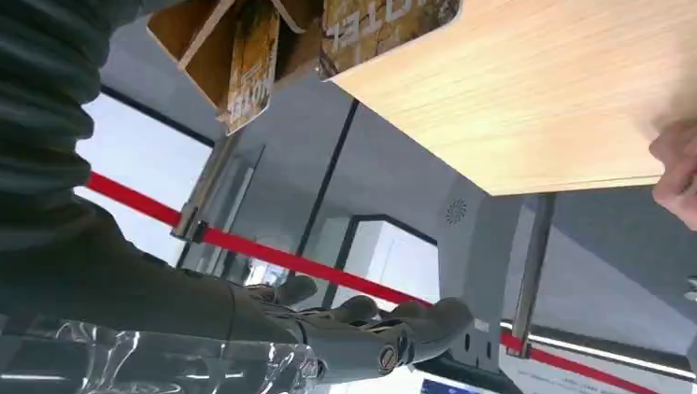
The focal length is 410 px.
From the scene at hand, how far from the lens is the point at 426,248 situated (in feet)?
12.422

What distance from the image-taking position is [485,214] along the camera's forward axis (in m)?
1.321

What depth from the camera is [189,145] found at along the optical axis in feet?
9.945

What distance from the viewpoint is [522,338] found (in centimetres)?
166.3

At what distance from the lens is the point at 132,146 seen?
2.867 metres

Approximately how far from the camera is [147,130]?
2907mm

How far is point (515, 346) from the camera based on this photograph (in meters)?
1.655

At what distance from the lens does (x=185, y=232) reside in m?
1.190
